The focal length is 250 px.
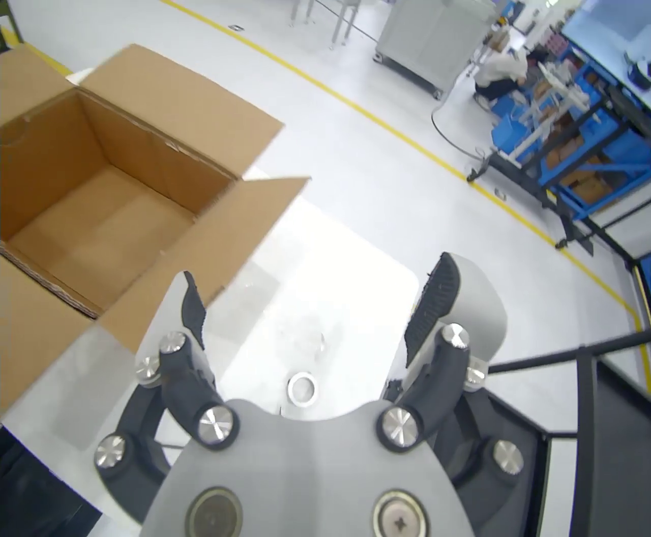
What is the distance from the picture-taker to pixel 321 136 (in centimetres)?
178.3

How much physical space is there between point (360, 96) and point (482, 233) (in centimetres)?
164.3

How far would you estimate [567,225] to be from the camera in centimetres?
208.1

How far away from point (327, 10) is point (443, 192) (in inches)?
130.85

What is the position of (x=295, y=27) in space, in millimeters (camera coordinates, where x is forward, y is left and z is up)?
(2607, 269, 2603)

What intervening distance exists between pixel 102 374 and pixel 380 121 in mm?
2421

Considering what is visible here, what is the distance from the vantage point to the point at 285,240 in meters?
0.495

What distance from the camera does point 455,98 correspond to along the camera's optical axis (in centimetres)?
291.0

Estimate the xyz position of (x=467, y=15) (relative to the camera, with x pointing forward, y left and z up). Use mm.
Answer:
(2104, -1427, 2328)

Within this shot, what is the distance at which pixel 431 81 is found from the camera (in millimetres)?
2675

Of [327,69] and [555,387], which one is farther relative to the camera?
[327,69]

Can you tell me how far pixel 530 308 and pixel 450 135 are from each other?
1.805 m

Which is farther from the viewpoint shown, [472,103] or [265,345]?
[472,103]

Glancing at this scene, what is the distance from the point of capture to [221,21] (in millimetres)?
2239

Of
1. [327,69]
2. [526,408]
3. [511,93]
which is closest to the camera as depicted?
[526,408]

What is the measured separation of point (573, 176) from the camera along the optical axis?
1.972 meters

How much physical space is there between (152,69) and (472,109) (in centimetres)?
369.4

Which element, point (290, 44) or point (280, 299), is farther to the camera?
point (290, 44)

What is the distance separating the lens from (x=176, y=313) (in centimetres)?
9.2

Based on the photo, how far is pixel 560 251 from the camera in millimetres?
1946

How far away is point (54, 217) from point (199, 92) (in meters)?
0.322

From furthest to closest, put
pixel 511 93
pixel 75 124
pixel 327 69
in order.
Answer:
1. pixel 511 93
2. pixel 327 69
3. pixel 75 124

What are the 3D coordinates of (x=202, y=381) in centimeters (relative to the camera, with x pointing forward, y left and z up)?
(7.2, 3.5, -3.7)
